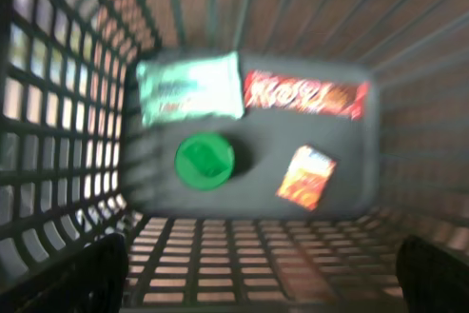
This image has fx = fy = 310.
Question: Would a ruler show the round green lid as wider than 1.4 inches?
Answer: yep

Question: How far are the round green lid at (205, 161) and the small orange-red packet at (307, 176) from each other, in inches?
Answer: 5.8 inches

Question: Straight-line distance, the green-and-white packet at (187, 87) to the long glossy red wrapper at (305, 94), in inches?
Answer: 6.3 inches

